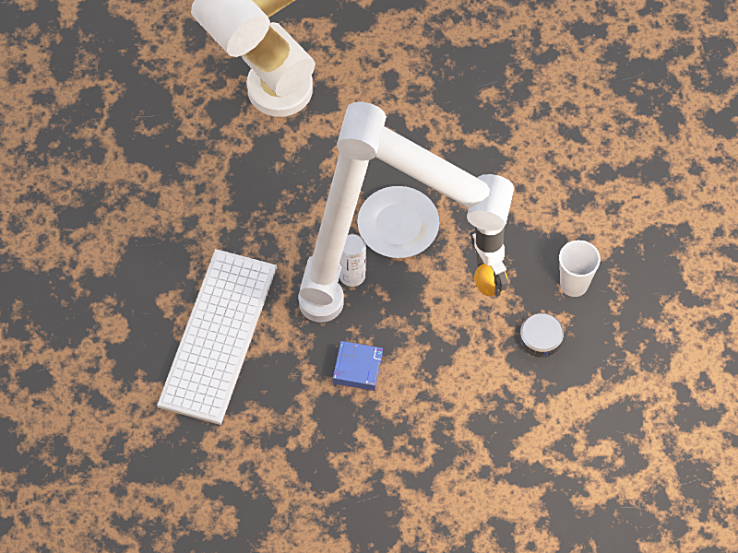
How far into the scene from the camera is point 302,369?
3866 mm

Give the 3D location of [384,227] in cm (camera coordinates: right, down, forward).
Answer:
(3.1, -10.0, 400.6)

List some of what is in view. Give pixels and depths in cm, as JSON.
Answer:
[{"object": "can", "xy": [353, 261], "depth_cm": 384.5}, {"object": "plate", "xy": [398, 221], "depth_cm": 401.2}]

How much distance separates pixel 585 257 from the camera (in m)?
3.91

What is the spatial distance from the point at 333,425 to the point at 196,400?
27.1 cm

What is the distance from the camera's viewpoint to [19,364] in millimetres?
3868

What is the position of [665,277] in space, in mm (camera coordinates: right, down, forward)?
(597, 3, 3960)

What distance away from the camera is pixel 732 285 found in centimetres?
395.3

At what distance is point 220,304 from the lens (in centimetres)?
391.0

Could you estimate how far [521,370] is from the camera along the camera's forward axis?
3.87 metres

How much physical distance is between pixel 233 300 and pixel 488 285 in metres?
0.56

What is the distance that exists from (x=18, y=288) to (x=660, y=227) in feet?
4.28

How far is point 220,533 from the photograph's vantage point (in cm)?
371.1

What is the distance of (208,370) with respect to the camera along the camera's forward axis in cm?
384.5

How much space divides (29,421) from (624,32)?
4.951 ft

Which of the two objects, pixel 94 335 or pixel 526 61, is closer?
pixel 94 335
